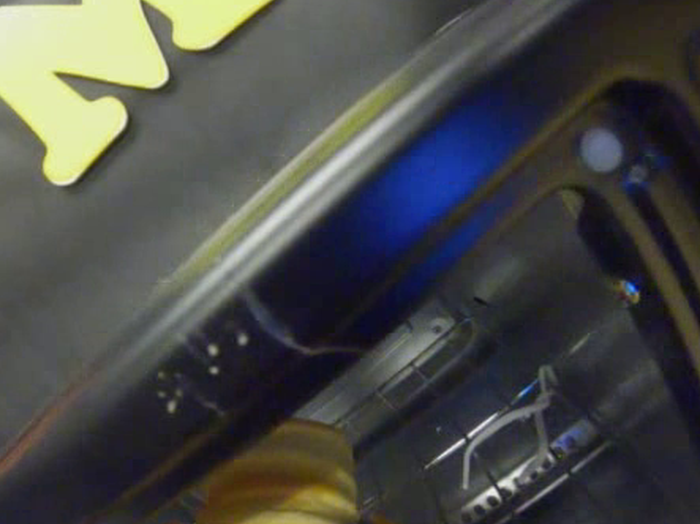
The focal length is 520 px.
- Less than 600 millimeters between the lens and point (84, 256)? Return a boolean.
- True
- How long would a straight line from point (94, 128) to point (324, 109) be in millimeters? Use a full sentence.
- The 3D distance between point (94, 128) and point (324, 109) comes to 235 millimeters.
- Is point (94, 128) out past 1000 millimeters from the camera? Return a boolean.
- False
- I want to know how far point (84, 256) is from point (160, 259). (in millimeters) Use a full sentence.
- The distance separating point (84, 256) and point (160, 259) is roughly 84 millimeters.
- Along the viewing direction, how far away is point (236, 134) in millimeters? Use a full sentence.
- The image puts point (236, 134) at a depth of 474 millimeters.
- distance camera point (324, 109)
(in millimeters) Use a full sentence.
- The depth of point (324, 109) is 472 millimeters.
- How far from the camera would you say point (160, 259) is in millimeters? Use a full sentence.
- The image puts point (160, 259) at a depth of 474 millimeters.
